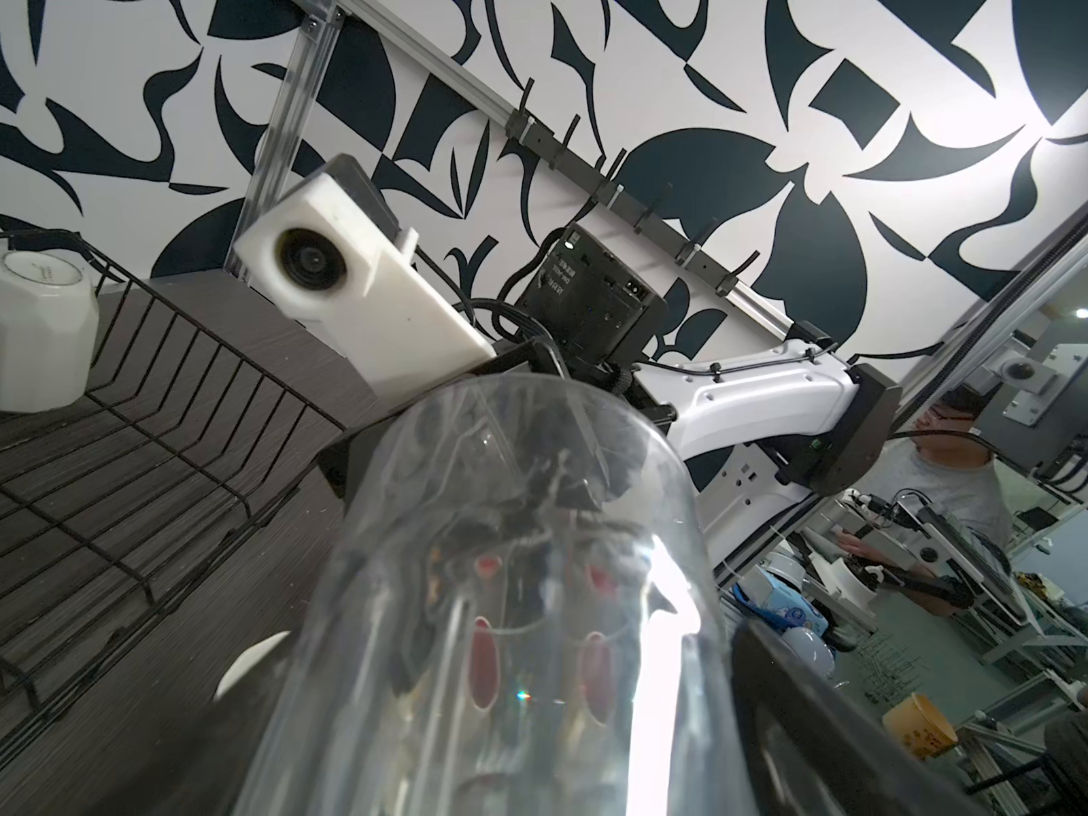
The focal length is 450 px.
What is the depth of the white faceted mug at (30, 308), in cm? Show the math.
True span ≈ 12.8 cm
Edge pixels: (12, 412), (40, 252)
Span in the image = √((40 - 12)² + (412 - 252)²) = 162 px
Depth = focal length · true span / span in the image = 450 · 12.8 / 162 = 35.6 cm
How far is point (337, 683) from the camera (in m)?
0.065
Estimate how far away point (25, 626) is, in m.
0.310
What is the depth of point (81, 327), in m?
0.386
